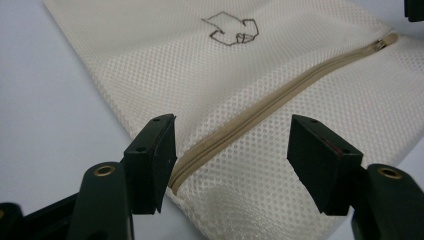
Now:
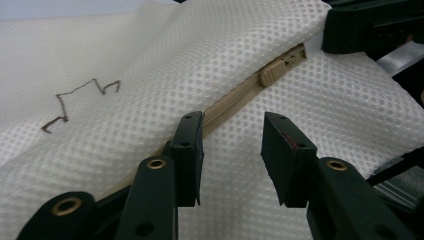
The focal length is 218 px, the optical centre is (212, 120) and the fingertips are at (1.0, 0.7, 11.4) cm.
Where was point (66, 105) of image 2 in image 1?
[215, 25]
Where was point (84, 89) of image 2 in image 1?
[222, 17]
